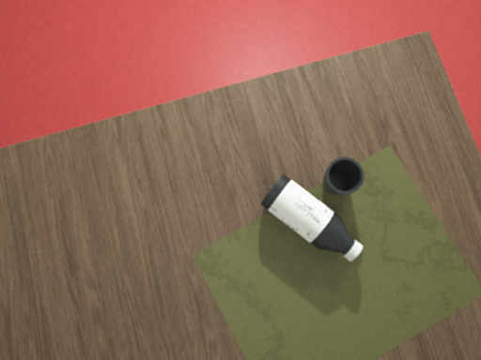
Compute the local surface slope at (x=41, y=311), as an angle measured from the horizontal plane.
0°.
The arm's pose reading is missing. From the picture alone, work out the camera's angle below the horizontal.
80°.
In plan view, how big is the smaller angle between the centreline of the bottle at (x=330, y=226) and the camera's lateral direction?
38°.
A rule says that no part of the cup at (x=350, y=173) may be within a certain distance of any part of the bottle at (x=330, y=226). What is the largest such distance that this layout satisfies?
1 inch.
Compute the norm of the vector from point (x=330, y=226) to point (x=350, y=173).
4 inches.
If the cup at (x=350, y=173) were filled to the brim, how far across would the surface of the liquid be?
2 inches.
